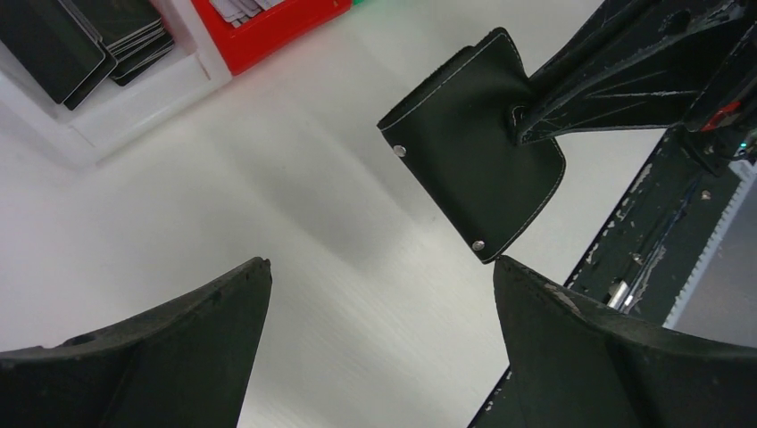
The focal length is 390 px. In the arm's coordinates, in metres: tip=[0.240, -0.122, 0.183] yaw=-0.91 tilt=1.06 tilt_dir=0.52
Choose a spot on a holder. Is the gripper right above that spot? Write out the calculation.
Holder: at (464, 152)
Spot straight below the gripper: (329, 270)
Error right in the picture ≈ 0.049 m
Error up in the picture ≈ 0.055 m
Picture right, in the arm's axes = (cos(yaw), sin(yaw)) = (cos(-0.91), sin(-0.91)) = (0.614, -0.790)
Picture up, in the arm's axes = (-sin(yaw), cos(yaw)) = (0.790, 0.614)
Move = error right × picture right + error up × picture up = 0.049 × (0.614, -0.790) + 0.055 × (0.790, 0.614) = (0.074, -0.005) m
Goal = tip + move = (0.240, -0.122) + (0.074, -0.005) = (0.314, -0.127) m
Distance to move = √(0.074² + (-0.005)²) = 0.074 m
Lined up (within 0.02 m)? 0.074 ≥ 0.02, so no
